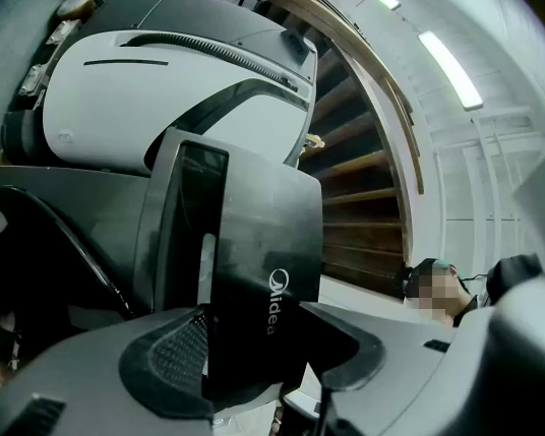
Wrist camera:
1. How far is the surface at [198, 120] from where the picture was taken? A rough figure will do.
336 mm.
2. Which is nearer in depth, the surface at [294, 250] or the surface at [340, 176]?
The surface at [294, 250].
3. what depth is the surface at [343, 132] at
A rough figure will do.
1146 mm.
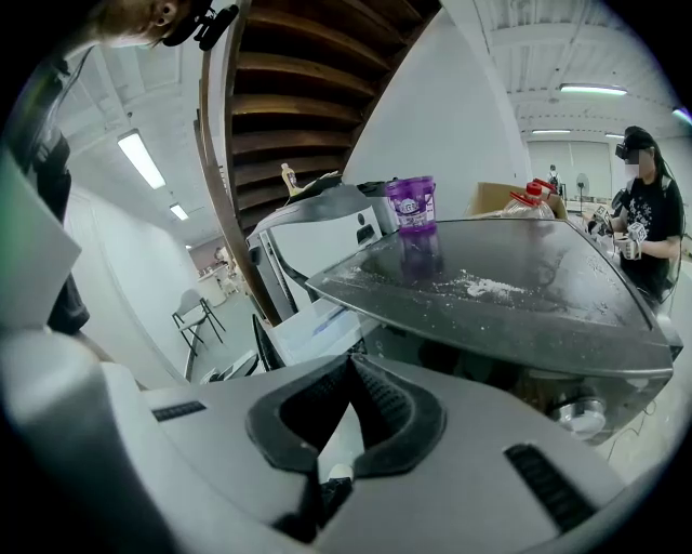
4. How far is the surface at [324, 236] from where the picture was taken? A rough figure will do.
586 mm.
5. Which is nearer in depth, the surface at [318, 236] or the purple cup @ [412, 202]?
The purple cup @ [412, 202].
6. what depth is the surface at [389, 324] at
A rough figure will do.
188 mm.
